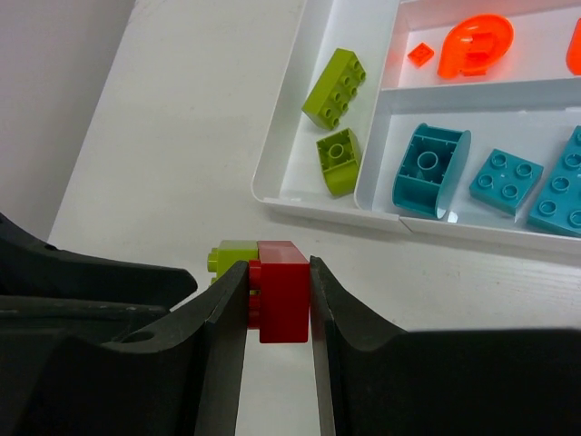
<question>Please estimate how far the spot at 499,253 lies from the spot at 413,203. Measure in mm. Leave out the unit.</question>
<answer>66</answer>
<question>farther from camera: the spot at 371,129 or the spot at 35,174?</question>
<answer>spot at 35,174</answer>
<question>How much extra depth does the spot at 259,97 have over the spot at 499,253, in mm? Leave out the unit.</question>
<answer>158</answer>
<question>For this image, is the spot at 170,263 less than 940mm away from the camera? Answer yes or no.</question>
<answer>Yes.</answer>
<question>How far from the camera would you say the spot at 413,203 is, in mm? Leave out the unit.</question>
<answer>251</answer>
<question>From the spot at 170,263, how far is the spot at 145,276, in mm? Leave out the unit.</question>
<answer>223</answer>
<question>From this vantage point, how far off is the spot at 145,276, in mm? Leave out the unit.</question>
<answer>188</answer>
